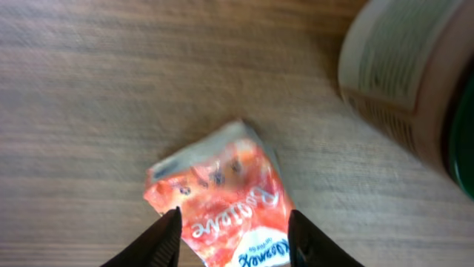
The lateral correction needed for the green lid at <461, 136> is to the right.
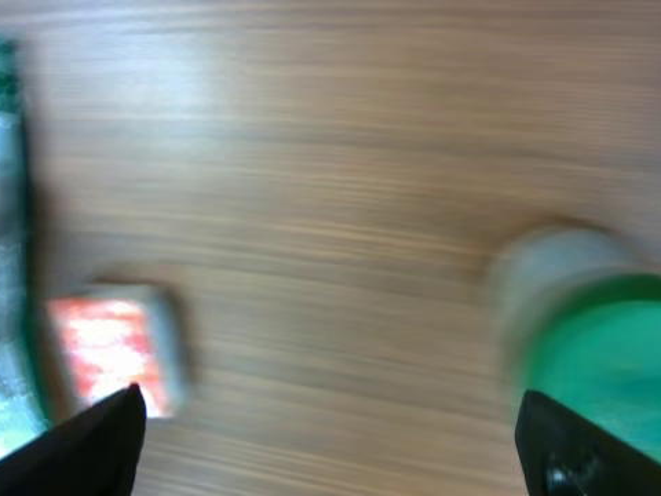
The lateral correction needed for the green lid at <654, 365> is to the right.
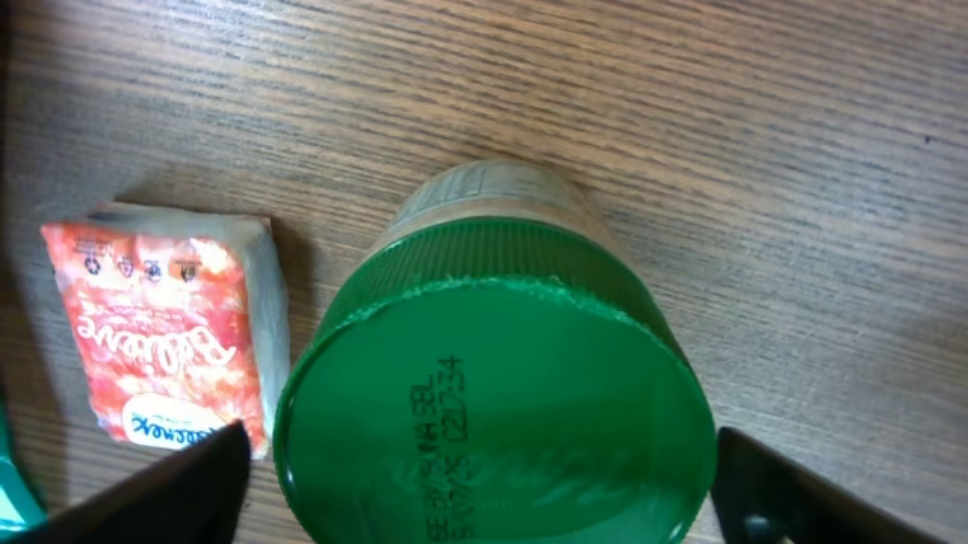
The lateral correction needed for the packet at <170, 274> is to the left.
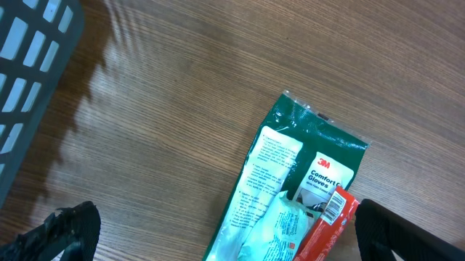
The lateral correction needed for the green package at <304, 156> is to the right.
